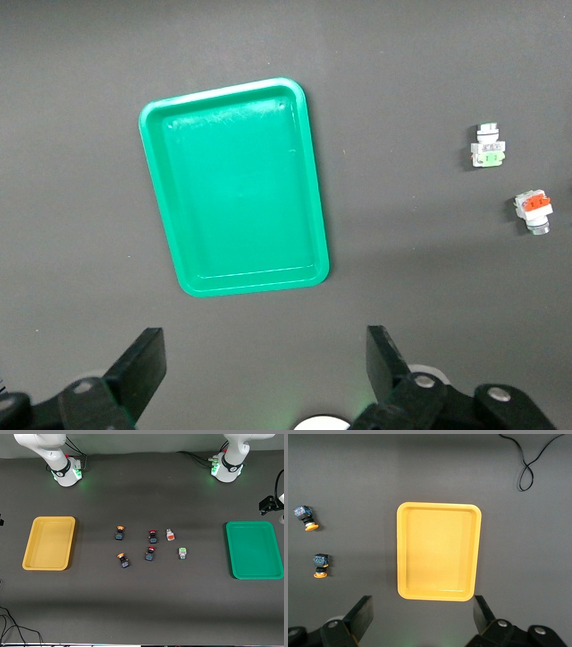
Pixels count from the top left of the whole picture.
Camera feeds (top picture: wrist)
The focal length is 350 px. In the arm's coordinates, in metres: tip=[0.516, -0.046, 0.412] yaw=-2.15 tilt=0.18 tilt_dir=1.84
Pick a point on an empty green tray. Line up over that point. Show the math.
Empty green tray: pixel (234, 187)
Going straight down, the gripper lands at: (311, 202)
Gap right in the picture ≈ -0.132 m
Gap up in the picture ≈ 0.020 m
Picture right, in the arm's axes = (cos(yaw), sin(yaw)) = (cos(-2.15), sin(-2.15)) = (-0.547, -0.837)
Picture up, in the arm's axes = (-sin(yaw), cos(yaw)) = (0.837, -0.547)
Move = gap right * picture right + gap up * picture up = -0.132 * (-0.547, -0.837) + 0.020 * (0.837, -0.547) = (0.089, 0.100) m
Target = tip + move = (0.516, -0.046) + (0.089, 0.100) = (0.605, 0.054) m
Length of the move = sqrt(0.089^2 + 0.100^2) = 0.134 m
Lined up before moving (within 0.02 m)? 0.134 >= 0.02, so no
